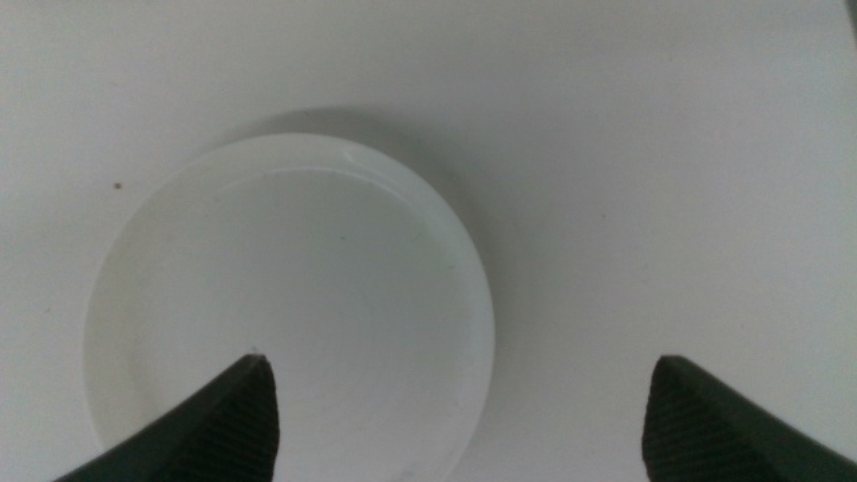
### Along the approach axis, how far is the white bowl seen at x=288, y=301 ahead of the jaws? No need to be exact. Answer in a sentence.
Looking down the gripper's axis, the fingertips are behind the white bowl seen at x=288, y=301 by 6 inches.

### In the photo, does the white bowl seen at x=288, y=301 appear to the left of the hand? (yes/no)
yes

